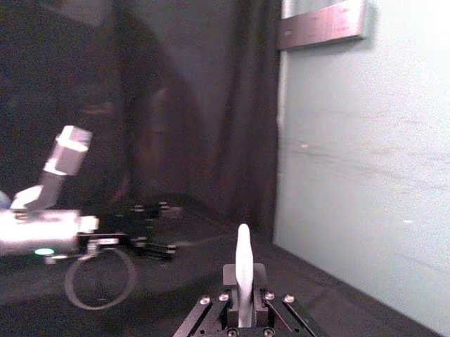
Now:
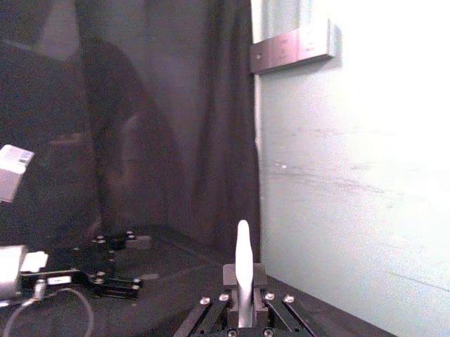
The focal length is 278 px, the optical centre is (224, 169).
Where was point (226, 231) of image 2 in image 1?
[244, 204]
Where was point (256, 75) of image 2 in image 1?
[284, 52]
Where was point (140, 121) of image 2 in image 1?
[167, 95]
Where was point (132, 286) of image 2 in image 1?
[167, 251]
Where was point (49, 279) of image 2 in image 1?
[100, 240]
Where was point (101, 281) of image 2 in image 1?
[142, 244]
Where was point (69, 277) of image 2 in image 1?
[116, 239]
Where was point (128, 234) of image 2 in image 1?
[161, 205]
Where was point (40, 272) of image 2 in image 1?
[93, 233]
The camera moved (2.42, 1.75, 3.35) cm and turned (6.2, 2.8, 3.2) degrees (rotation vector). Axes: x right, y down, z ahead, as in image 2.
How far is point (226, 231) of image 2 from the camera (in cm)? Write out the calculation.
Match in image 1: (244, 204)
Lens distortion: small
Corrected for the turn = (244, 204) rotated by (-6.2, -2.8, -3.2) degrees = (233, 234)
Shift in x = 233 - 226 = 7 px, too small to triangulate
Depth by eye ~ 93.9 cm
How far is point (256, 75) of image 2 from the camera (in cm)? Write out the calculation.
Match in image 1: (284, 52)
Lens distortion: small
Corrected for the turn = (284, 52) rotated by (-6.2, -2.8, -3.2) degrees = (262, 84)
Shift in y = 84 - 75 = 9 px, too small to triangulate
Depth by eye ~ 90.1 cm
